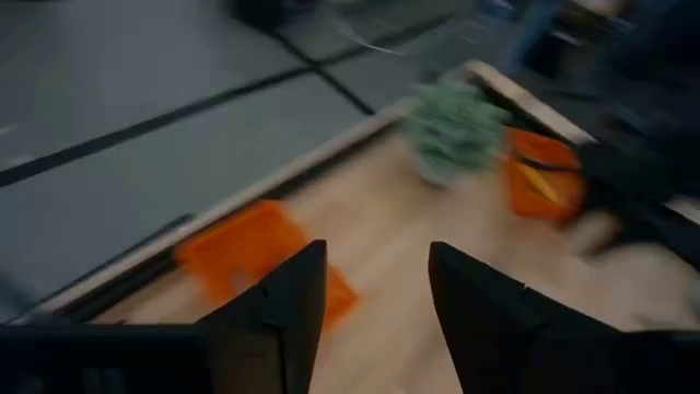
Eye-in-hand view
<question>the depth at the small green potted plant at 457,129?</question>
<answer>~468 millimeters</answer>
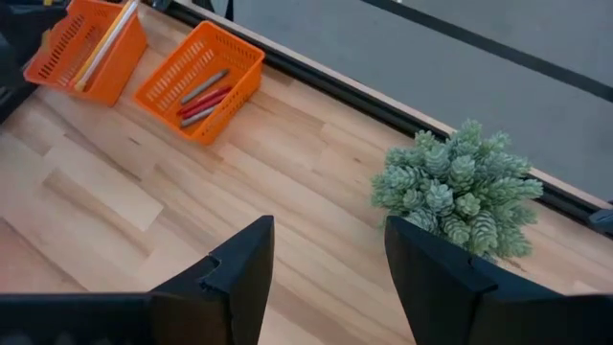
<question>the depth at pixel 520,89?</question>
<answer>~1322 millimeters</answer>
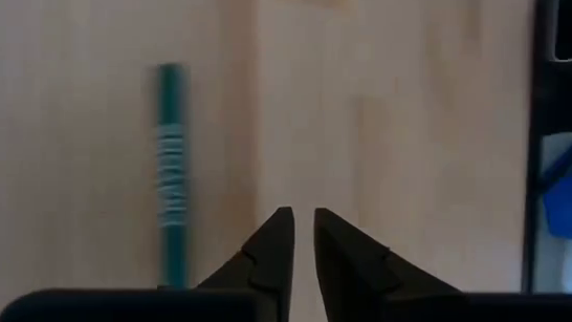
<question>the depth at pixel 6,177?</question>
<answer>~93 millimeters</answer>
